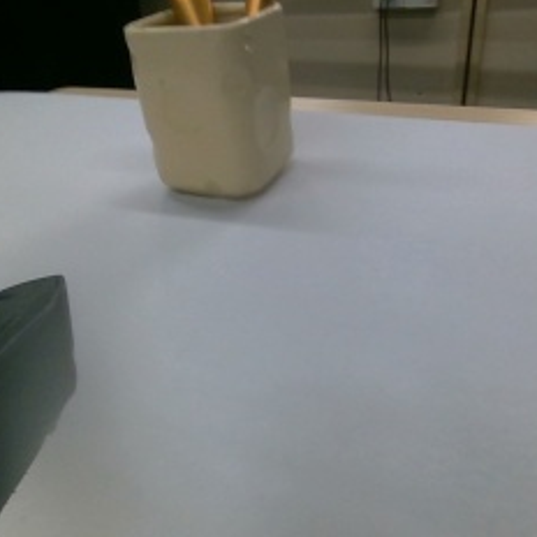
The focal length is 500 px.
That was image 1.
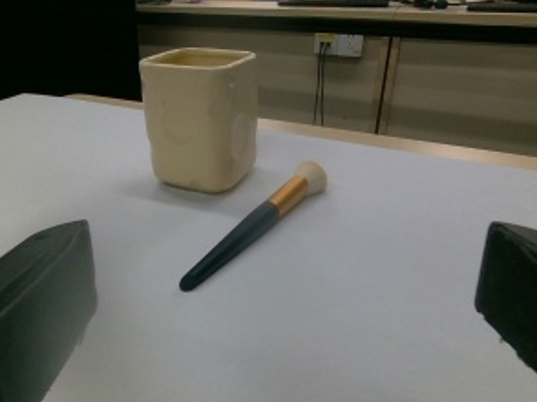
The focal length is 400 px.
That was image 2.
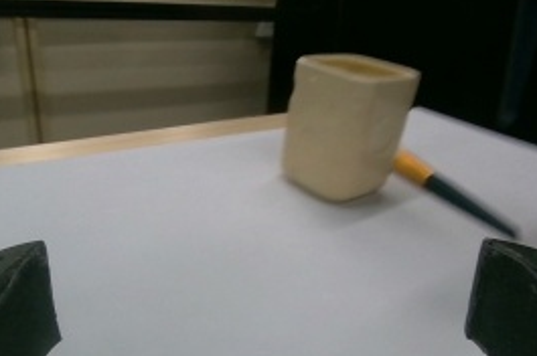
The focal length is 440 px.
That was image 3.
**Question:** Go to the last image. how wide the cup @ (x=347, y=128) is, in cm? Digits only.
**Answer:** 9.8

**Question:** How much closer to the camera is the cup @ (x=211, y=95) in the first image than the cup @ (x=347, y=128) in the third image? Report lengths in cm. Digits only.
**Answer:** 5.7

